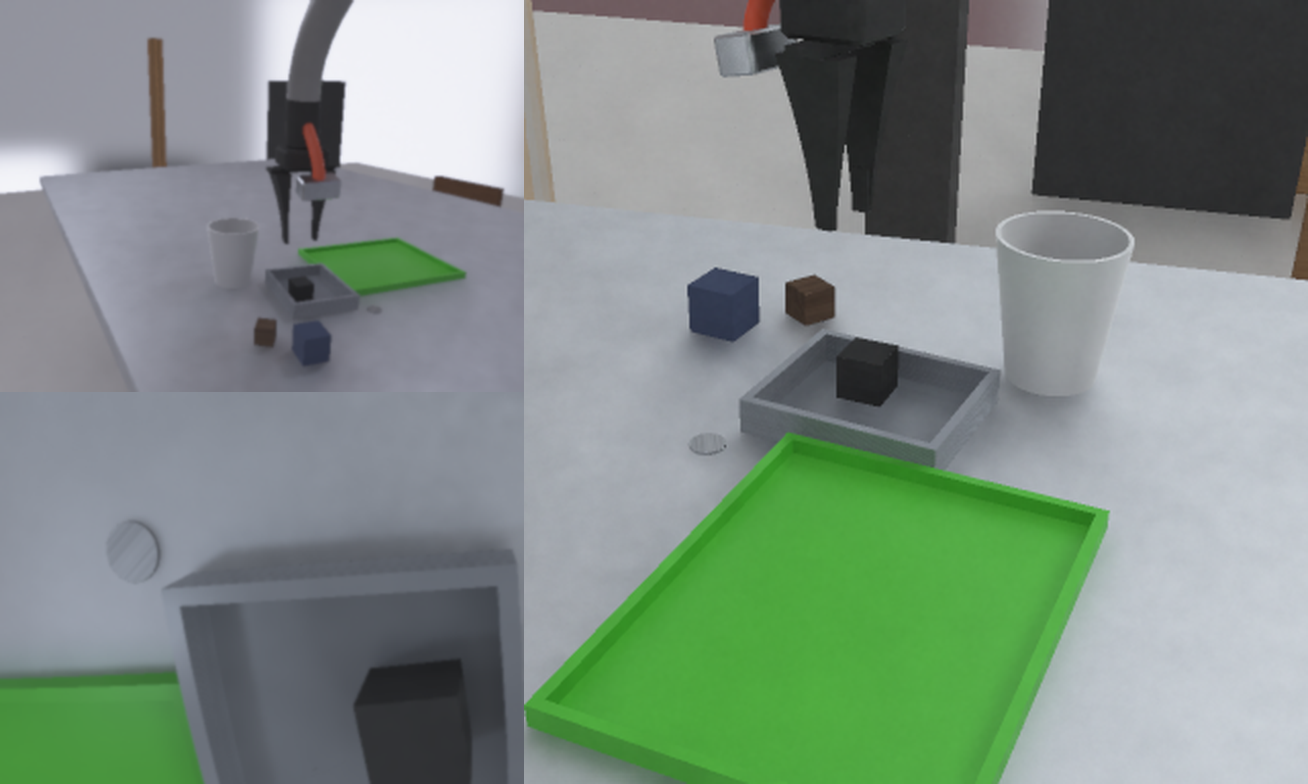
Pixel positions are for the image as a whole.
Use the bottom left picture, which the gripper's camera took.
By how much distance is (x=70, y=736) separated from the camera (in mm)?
243

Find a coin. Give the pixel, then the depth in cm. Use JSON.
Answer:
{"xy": [132, 552], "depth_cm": 21.2}

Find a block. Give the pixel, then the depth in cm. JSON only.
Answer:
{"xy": [415, 727], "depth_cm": 16.2}

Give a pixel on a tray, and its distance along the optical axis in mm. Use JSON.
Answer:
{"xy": [304, 735], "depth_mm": 207}

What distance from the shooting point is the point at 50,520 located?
0.735ft

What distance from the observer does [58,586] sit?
0.754 feet

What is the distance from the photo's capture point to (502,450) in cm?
16.6

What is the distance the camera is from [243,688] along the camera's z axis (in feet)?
0.688
